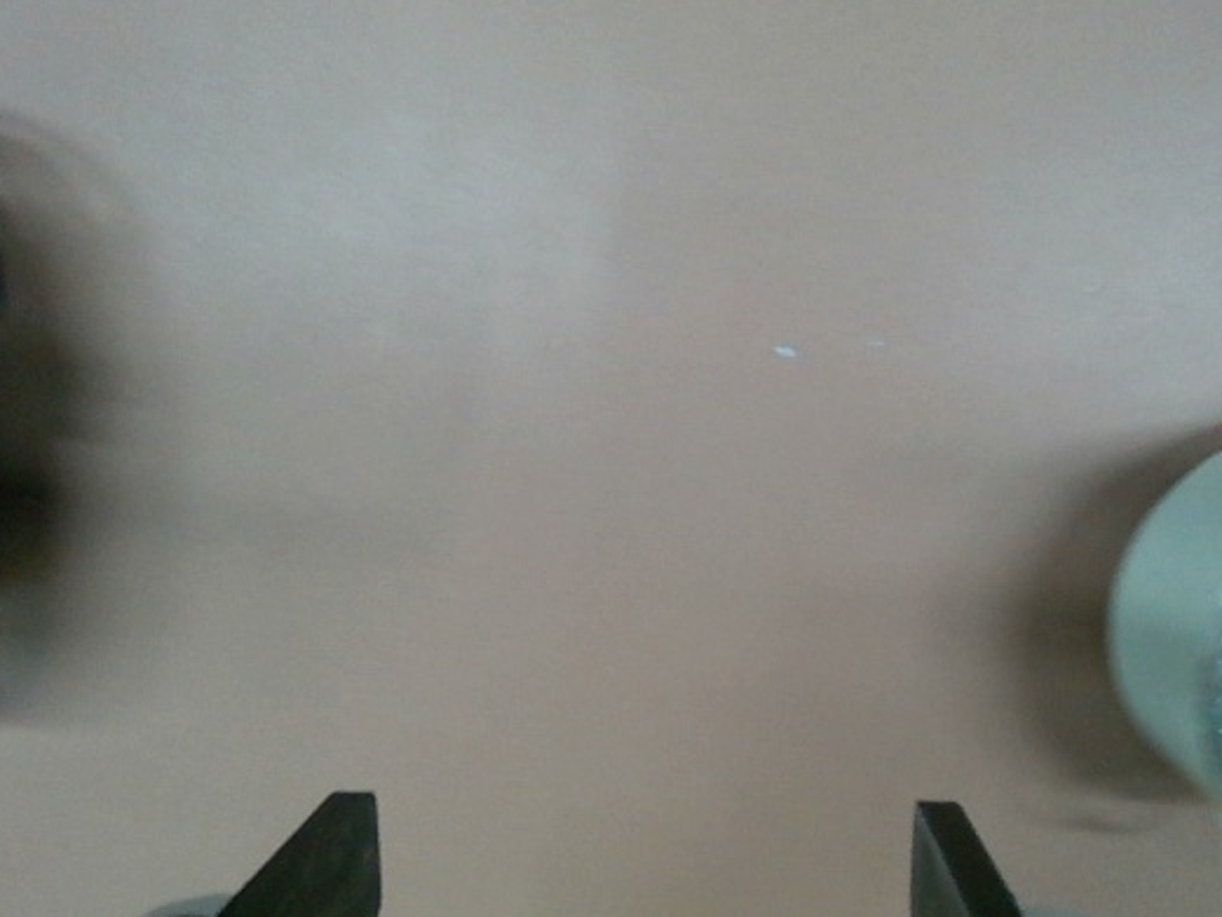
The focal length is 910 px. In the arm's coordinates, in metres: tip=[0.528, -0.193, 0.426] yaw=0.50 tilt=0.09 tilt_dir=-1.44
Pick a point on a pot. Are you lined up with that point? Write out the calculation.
Pot: pixel (1178, 613)
Spot straight below the gripper: (709, 488)
Gap right in the image ≈ 0.256 m
Gap up in the image ≈ -0.057 m
Image right, in the arm's axes = (cos(yaw), sin(yaw)) = (cos(0.50), sin(0.50)) = (0.878, 0.479)
Image up, in the arm's axes = (-sin(yaw), cos(yaw)) = (-0.479, 0.878)
Move = gap right × image right + gap up × image up = 0.256 × (0.878, 0.479) + (-0.057) × (-0.479, 0.878) = (0.252, 0.073) m
Goal = tip + move = (0.528, -0.193) + (0.252, 0.073) = (0.780, -0.120) m
Length of the move = √(0.252² + 0.073²) = 0.262 m
Lined up (within 0.02 m)? 0.262 ≥ 0.02, so no
